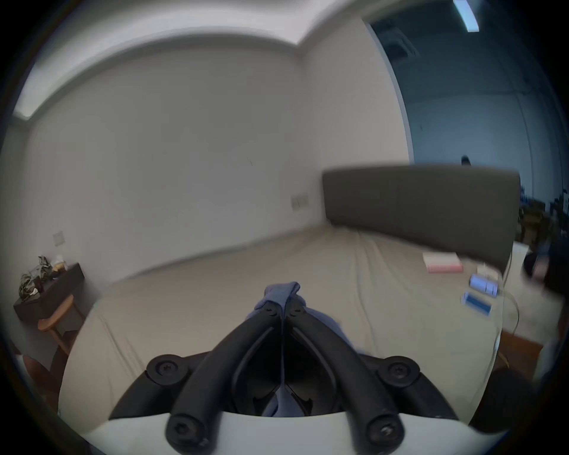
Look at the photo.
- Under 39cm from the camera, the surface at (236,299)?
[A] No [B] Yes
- [A] No
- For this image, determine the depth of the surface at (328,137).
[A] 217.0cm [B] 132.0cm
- [B] 132.0cm
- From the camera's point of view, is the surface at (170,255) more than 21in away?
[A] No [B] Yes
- [B] Yes
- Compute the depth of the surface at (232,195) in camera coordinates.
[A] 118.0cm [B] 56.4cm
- [A] 118.0cm
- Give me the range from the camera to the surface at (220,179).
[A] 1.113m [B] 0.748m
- [A] 1.113m
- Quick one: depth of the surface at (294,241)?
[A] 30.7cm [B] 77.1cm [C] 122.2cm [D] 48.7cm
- [C] 122.2cm
